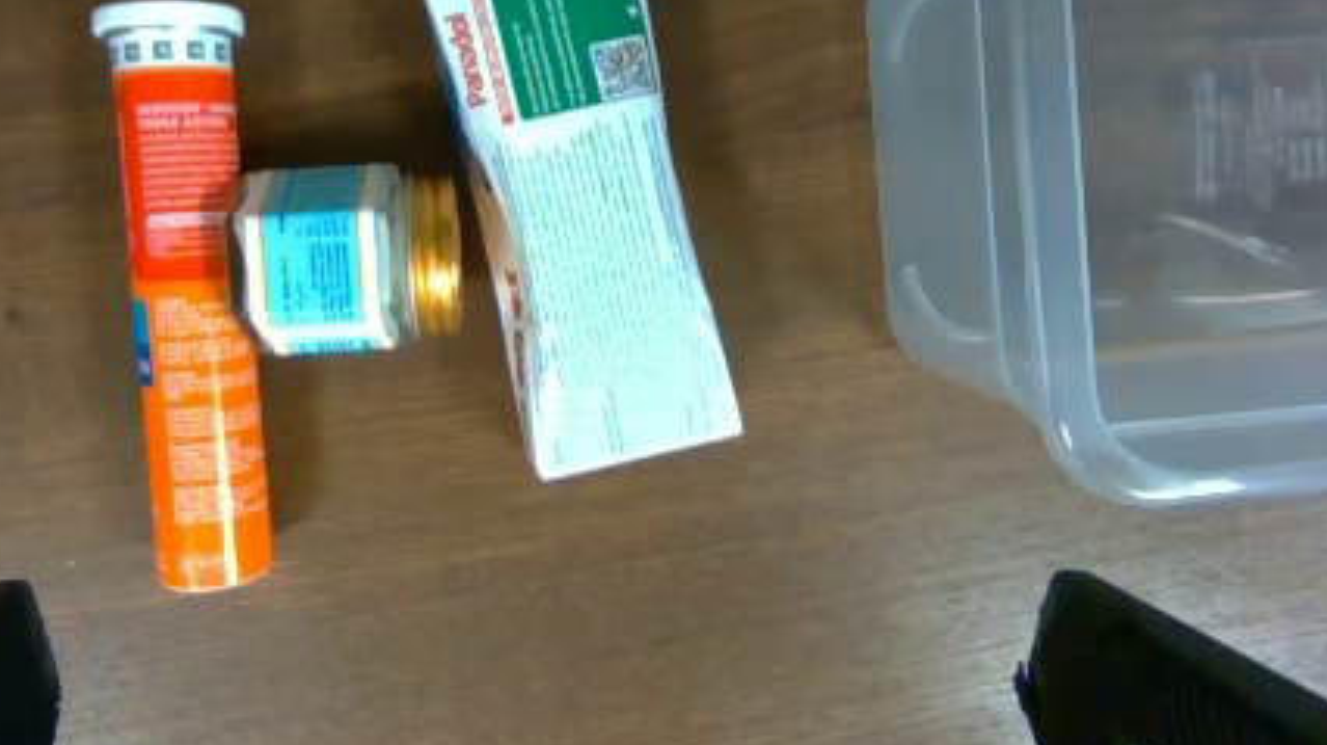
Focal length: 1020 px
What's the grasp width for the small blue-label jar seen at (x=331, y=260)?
roughly 50 mm

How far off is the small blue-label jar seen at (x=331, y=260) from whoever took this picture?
roughly 225 mm

